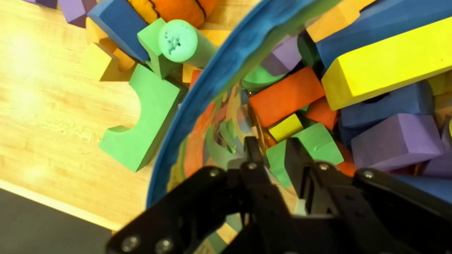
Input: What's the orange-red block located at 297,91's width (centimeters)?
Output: Approximately 3.7 cm.
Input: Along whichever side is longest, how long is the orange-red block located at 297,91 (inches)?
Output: Approximately 3.0 in.
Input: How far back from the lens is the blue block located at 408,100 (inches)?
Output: Approximately 9.6 in.
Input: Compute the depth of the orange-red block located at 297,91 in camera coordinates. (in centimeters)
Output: Approximately 28.0 cm.
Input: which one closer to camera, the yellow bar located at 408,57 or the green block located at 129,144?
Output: The yellow bar.
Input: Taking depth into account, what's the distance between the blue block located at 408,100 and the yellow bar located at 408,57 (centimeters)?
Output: Approximately 5.8 cm.
